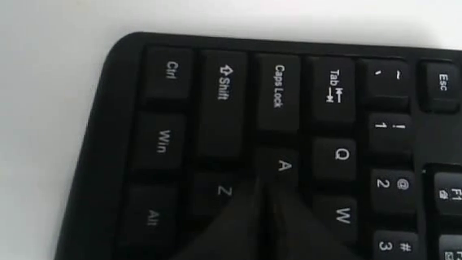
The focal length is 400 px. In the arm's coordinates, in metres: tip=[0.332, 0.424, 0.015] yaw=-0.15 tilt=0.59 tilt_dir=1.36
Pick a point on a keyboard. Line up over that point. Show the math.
Keyboard: at (378, 133)
Going straight down, the gripper lands at: (259, 222)
Offset right in the picture: about 0.038 m
Offset up in the picture: about 0.029 m
Picture right, in the arm's axes = (cos(yaw), sin(yaw)) = (cos(-0.15), sin(-0.15)) = (0.989, -0.149)
Picture up, in the arm's axes = (-sin(yaw), cos(yaw)) = (0.149, 0.989)
Move = offset right * picture right + offset up * picture up = 0.038 * (0.989, -0.149) + 0.029 * (0.149, 0.989) = (0.042, 0.023) m
New position = tip + move = (0.332, 0.424) + (0.042, 0.023) = (0.374, 0.447) m
Distance to move = sqrt(0.042^2 + 0.023^2) = 0.048 m
Already lined up (within 0.02 m)? 0.048 >= 0.02, so no
